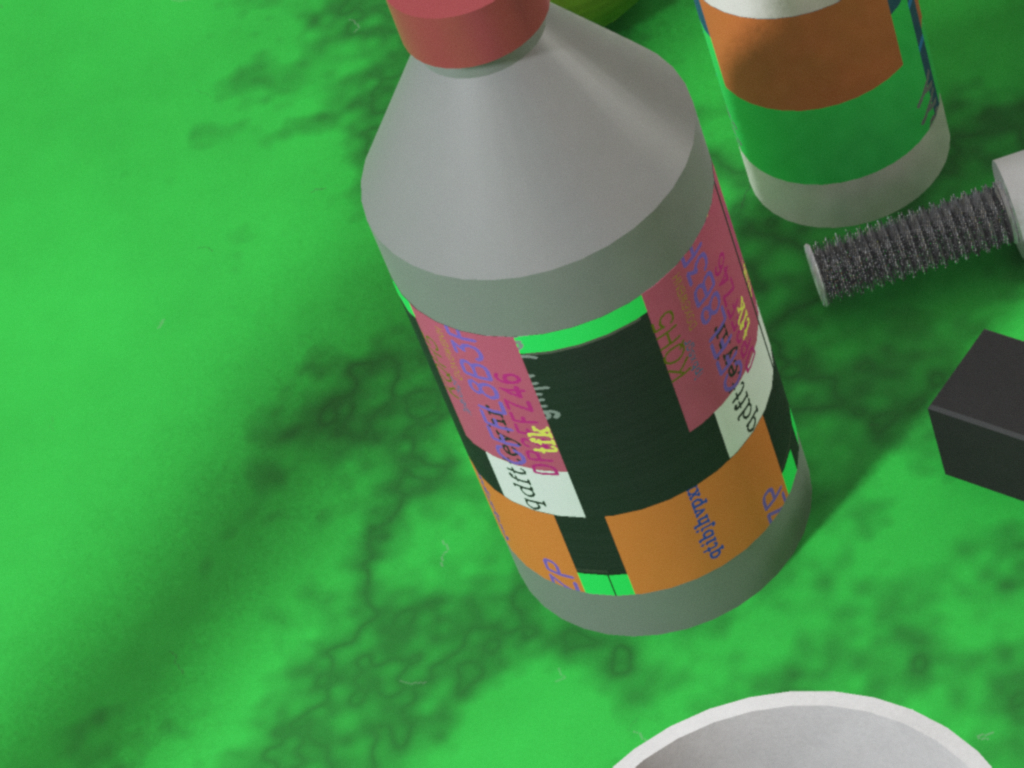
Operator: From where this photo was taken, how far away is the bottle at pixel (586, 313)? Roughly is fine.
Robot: Around 638mm.
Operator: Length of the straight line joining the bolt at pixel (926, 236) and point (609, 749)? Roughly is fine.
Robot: Around 145mm.
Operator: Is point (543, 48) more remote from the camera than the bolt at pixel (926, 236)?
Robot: No.
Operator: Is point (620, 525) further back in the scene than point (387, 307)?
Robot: No.
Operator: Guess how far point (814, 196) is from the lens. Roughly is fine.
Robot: Around 773mm.
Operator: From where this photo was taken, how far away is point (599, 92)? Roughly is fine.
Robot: Around 628mm.
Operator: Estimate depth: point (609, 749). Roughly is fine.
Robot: Around 695mm.
